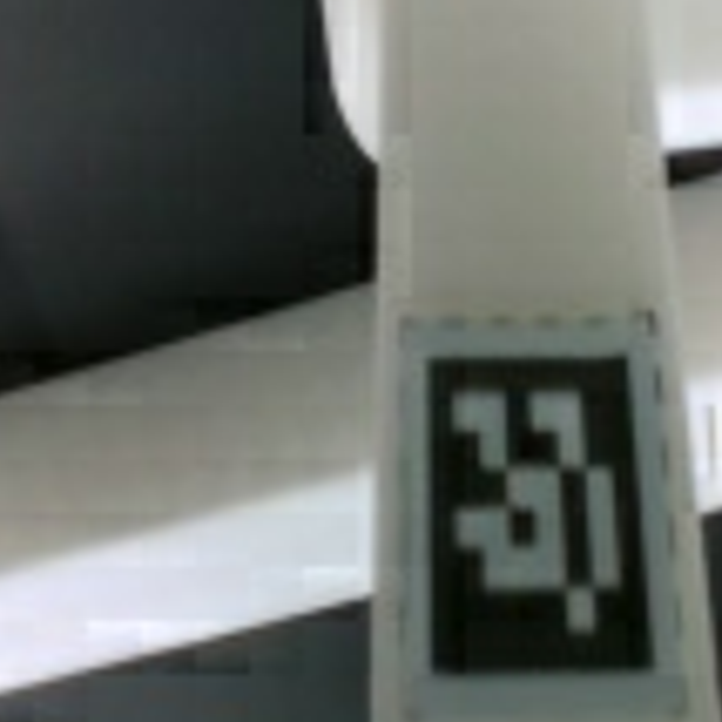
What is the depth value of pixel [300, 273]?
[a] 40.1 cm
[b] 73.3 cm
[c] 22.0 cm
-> c
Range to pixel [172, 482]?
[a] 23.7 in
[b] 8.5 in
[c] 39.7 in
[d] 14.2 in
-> b
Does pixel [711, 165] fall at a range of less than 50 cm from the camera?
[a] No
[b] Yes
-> b
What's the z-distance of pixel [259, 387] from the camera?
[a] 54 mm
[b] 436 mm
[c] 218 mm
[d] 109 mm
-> c
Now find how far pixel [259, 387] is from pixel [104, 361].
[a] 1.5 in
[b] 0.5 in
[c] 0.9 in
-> a
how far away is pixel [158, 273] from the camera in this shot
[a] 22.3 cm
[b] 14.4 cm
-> a
